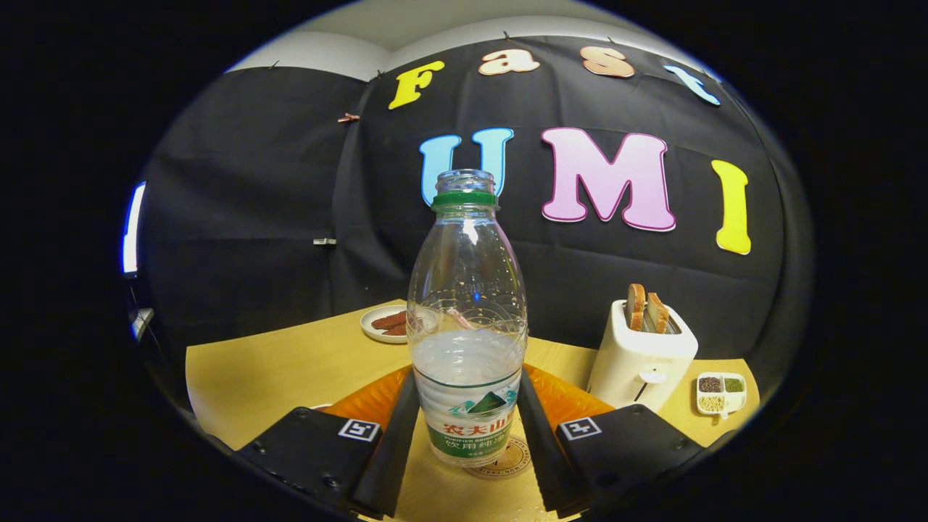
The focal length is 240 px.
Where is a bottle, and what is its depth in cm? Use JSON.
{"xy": [465, 303], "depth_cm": 9.6}
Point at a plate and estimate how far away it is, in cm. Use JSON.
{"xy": [394, 309], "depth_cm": 66.6}
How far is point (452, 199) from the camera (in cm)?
9.8
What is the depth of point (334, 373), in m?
0.34
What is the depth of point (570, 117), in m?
0.48
